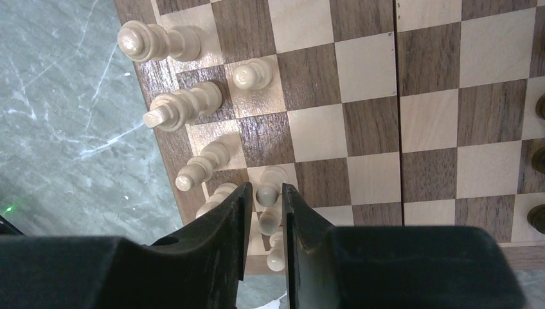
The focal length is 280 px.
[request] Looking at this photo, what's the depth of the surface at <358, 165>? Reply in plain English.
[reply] I'd say 15.8 centimeters.
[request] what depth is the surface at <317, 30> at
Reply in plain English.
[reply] Depth: 13.8 centimeters.
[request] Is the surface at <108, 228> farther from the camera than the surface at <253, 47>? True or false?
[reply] True.
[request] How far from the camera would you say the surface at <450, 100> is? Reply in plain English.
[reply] The surface at <450, 100> sits about 13.9 centimeters away.
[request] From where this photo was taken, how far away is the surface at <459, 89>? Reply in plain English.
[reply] The depth is 13.6 centimeters.
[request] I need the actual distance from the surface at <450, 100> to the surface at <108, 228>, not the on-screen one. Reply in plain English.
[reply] It's about 27.1 centimeters.
